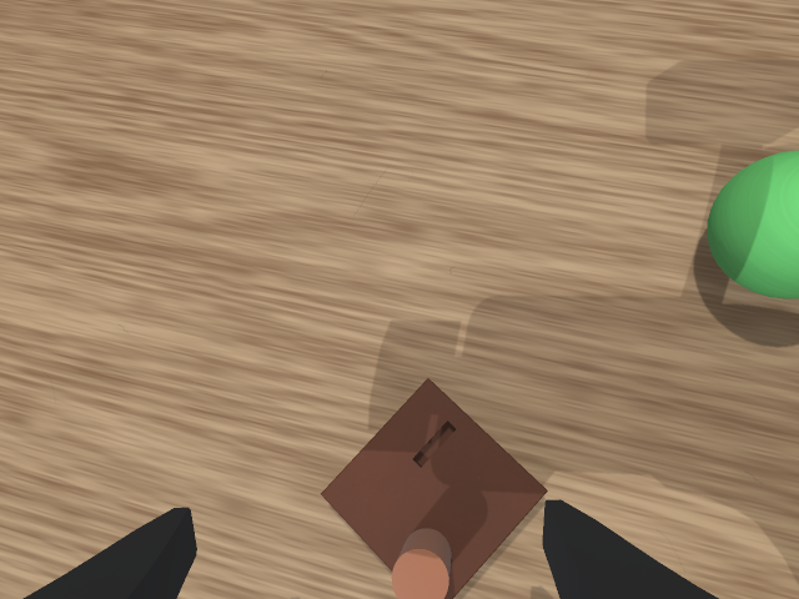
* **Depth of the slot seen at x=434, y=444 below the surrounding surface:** 0.7 centimetres
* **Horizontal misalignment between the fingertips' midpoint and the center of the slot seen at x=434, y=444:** 2.2 centimetres
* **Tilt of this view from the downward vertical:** 14°
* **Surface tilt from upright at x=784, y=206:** 54°
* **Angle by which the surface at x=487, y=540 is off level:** 0°
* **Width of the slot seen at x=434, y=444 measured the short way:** 0.5 centimetres
